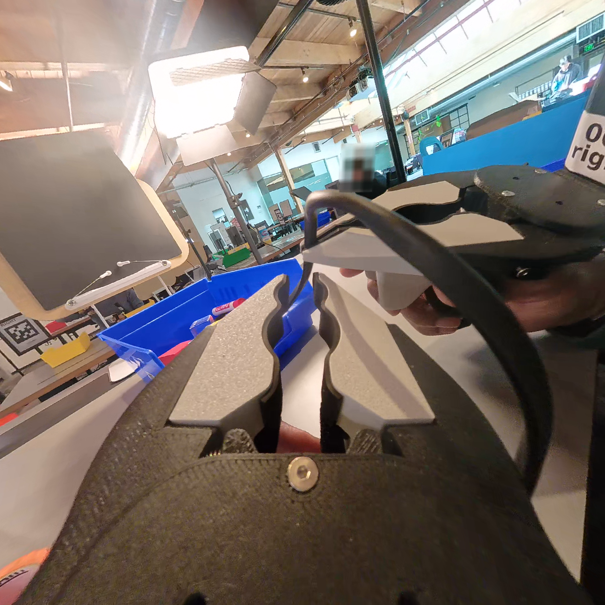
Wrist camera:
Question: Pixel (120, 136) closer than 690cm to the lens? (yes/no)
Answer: yes

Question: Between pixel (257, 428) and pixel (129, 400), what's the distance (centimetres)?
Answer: Just about 42.1cm.

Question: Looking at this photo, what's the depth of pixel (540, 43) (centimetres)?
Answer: Maybe 448.4cm.

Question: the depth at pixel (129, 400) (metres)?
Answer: It's roughly 0.390m from the lens.

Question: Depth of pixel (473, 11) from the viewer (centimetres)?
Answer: Estimated at 453.0cm.

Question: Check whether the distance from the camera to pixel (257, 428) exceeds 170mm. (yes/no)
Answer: no

